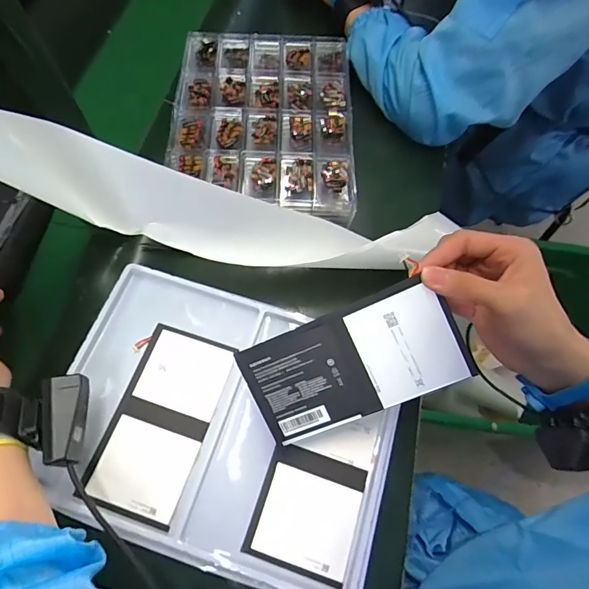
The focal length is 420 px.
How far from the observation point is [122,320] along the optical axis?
0.444m

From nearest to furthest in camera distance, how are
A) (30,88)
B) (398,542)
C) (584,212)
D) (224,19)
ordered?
(30,88) → (398,542) → (224,19) → (584,212)

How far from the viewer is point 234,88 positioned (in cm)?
51.1

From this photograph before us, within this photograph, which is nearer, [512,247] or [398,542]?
[512,247]

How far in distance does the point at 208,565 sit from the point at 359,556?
13.0 centimetres

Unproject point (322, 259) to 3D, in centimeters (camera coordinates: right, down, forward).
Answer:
(2.9, -3.6, 42.6)

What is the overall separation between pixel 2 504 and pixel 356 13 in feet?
2.161

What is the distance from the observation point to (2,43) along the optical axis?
266 mm

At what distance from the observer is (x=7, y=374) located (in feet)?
1.216

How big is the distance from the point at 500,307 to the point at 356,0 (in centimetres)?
49.2

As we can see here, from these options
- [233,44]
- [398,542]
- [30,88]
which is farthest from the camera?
[233,44]

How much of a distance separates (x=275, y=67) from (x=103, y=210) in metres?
0.313

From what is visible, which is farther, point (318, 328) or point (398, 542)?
point (398, 542)

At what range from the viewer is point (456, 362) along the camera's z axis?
32.9 cm

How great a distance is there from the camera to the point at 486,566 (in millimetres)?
322

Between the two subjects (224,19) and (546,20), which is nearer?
(546,20)

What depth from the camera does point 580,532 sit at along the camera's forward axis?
28.0 centimetres

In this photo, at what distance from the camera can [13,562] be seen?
0.239 m

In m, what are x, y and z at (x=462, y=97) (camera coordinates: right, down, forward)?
(0.192, -0.225, 0.481)

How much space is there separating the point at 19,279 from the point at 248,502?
34.1cm

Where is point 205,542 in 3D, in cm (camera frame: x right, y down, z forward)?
(-7.8, 21.5, 36.5)

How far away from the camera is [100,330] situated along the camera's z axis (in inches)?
17.05

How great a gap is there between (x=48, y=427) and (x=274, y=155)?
0.337 m
